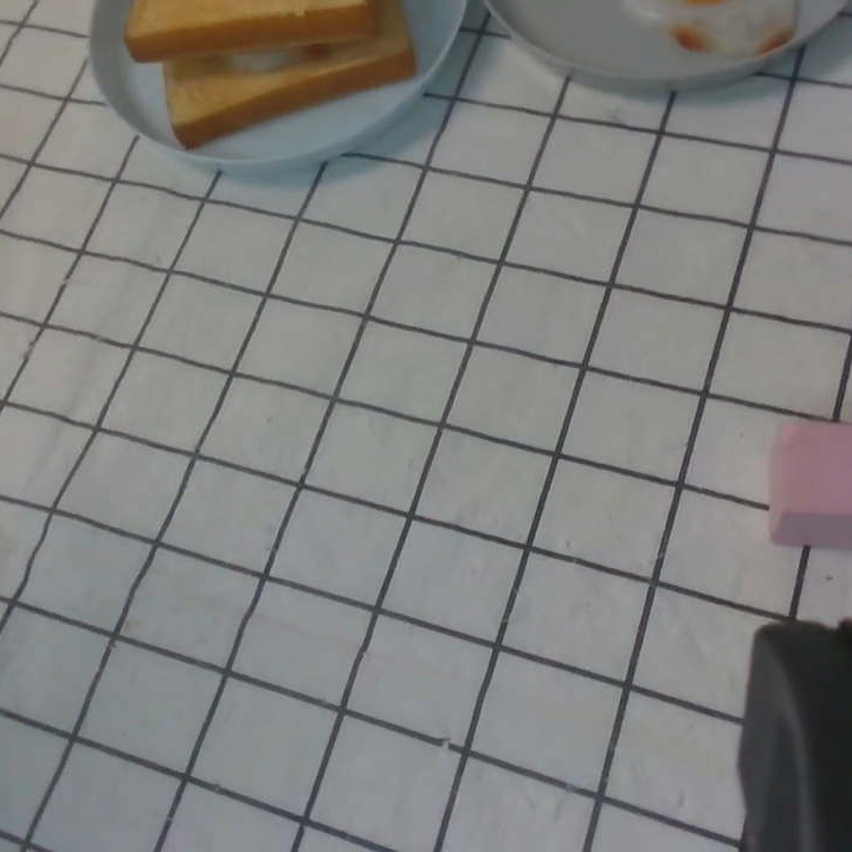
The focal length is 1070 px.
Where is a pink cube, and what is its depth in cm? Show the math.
Pixel: (834, 457)
Opposite edges: (832, 423), (832, 547)
Size in pixels = 547 − 423 = 124 px
Physical size ≈ 4.5 cm
Depth = focal length × physical size ÷ size in pixels = 1070 × 4.5 ÷ 124 = 38.8 cm
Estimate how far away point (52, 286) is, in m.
0.500
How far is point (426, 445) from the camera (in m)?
0.436
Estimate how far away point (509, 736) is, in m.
0.385
